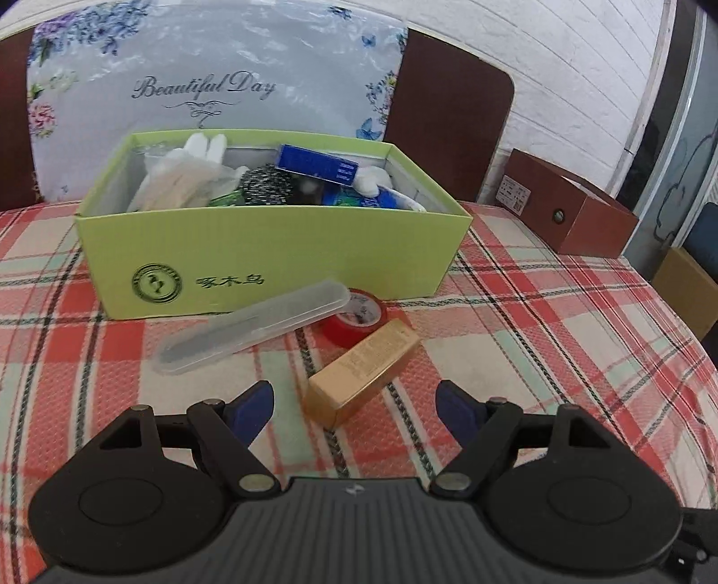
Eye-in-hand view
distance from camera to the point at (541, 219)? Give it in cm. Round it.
47cm.
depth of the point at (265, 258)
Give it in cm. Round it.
21cm.
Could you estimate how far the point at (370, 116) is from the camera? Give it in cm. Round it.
39cm.
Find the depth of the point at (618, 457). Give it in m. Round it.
0.05m.
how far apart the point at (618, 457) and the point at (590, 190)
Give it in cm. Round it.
78cm.
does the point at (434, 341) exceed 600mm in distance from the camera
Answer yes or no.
No.
